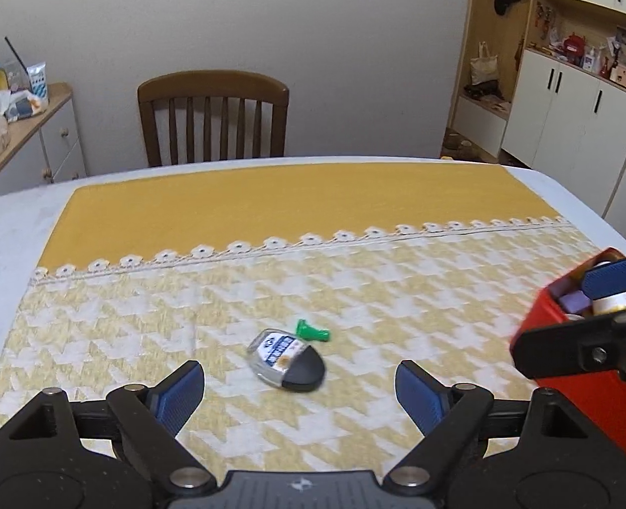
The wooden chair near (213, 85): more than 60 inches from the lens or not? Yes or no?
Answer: no
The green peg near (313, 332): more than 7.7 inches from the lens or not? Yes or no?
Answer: yes
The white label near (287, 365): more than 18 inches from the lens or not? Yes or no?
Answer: no
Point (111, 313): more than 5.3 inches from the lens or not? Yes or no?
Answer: yes
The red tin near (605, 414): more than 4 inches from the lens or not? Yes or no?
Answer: yes
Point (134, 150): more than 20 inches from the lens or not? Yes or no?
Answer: yes
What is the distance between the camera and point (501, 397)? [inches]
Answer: ~9.4 inches
